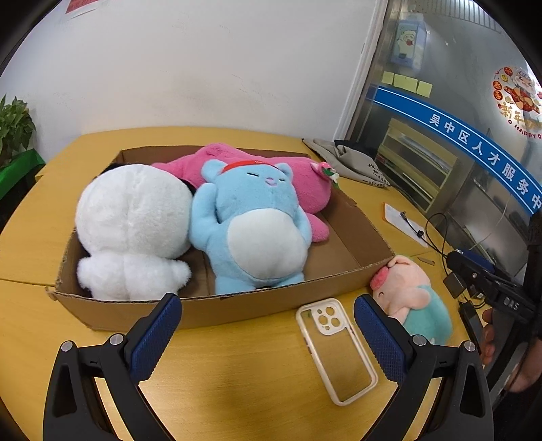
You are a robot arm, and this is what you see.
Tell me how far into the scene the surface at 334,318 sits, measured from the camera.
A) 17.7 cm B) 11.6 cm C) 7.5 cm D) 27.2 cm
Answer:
D) 27.2 cm
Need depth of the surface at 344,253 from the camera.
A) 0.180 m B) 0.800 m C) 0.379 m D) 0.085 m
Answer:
C) 0.379 m
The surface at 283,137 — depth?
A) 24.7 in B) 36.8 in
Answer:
B) 36.8 in
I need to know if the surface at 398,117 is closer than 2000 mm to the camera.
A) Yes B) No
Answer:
A) Yes
